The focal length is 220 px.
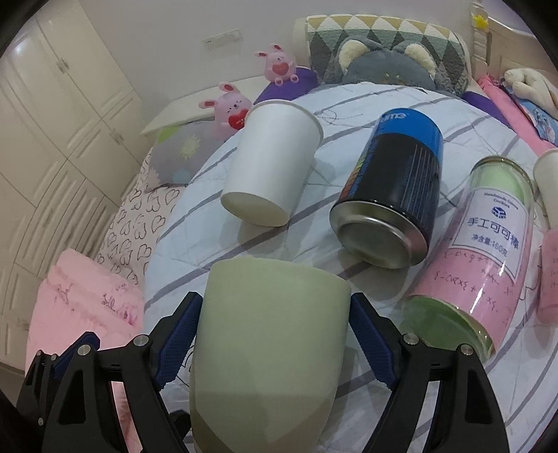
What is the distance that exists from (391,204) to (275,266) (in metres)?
0.062

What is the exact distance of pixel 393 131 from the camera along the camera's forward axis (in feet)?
0.406

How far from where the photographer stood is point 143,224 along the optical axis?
2.942ft

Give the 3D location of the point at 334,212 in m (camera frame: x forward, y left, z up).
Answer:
(0.123, -0.032, 0.008)

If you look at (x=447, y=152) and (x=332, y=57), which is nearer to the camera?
(x=447, y=152)

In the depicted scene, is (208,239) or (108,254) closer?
(208,239)

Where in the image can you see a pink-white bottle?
[554,222]

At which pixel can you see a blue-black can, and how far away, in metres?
(397, 187), 0.100 metres

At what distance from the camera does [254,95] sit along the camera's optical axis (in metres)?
0.898

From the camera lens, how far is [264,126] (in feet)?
0.507

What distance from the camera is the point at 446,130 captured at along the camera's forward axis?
0.188 meters

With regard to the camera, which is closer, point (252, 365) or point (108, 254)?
point (252, 365)

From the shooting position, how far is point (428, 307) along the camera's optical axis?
0.256 feet

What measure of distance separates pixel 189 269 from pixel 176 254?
0.024m

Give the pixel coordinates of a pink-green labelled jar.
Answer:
[482, 244]

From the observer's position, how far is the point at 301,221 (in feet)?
0.564

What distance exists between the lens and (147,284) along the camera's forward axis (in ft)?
0.602

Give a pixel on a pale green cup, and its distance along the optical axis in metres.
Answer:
[272, 336], 0.078 metres

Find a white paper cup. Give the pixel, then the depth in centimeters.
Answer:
(272, 165), 14.4 centimeters

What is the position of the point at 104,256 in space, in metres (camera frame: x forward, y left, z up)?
(0.884, 0.913, -0.142)

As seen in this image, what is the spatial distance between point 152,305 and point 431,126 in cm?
27.2

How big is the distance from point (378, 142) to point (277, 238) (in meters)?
0.102
